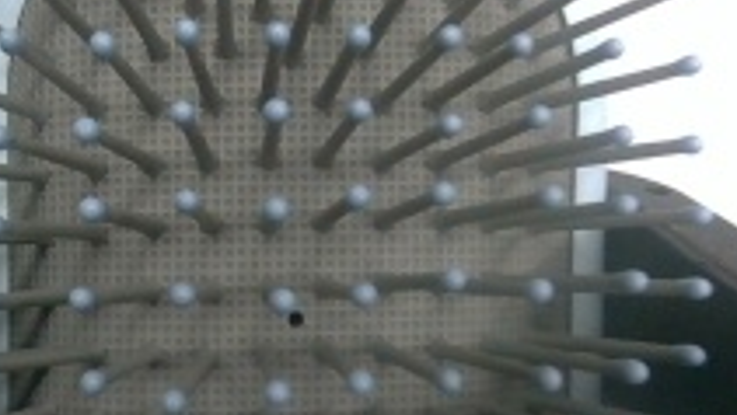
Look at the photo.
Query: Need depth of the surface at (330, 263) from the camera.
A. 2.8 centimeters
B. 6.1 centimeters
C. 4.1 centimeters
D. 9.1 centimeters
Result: D.
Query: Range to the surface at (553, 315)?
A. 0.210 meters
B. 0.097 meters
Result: B.
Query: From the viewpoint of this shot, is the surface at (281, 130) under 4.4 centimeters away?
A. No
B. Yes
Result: A.
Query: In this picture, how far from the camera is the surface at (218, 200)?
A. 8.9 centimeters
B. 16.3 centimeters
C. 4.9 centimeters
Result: A.
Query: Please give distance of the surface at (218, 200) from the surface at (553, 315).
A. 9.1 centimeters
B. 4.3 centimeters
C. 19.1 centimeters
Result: B.
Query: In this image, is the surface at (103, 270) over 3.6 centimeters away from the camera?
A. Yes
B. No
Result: A.
